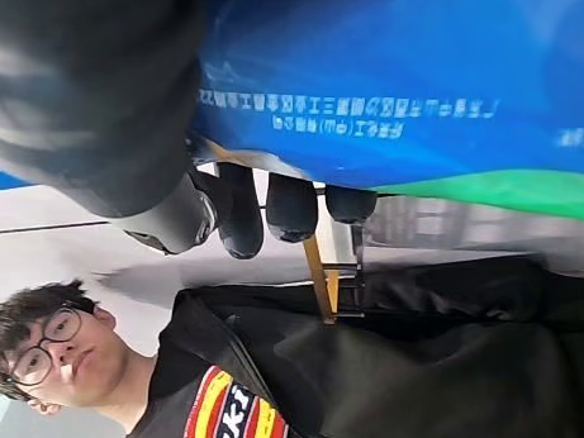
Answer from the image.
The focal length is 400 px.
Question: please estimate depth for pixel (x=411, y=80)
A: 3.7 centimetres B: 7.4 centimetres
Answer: B

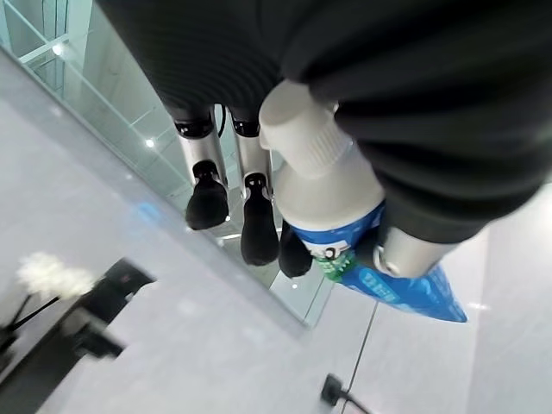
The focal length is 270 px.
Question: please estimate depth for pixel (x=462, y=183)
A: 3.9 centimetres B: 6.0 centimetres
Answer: B

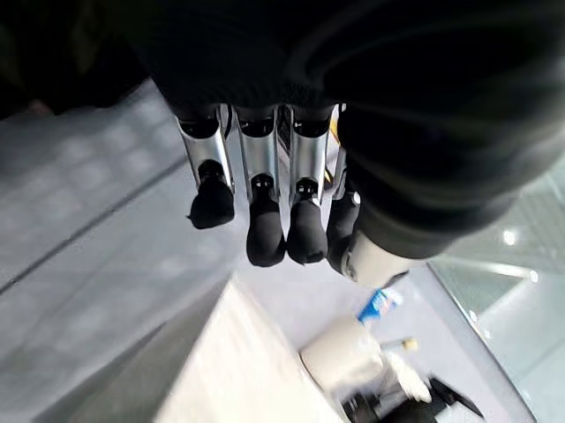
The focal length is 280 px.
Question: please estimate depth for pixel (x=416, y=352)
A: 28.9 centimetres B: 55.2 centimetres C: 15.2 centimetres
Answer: B

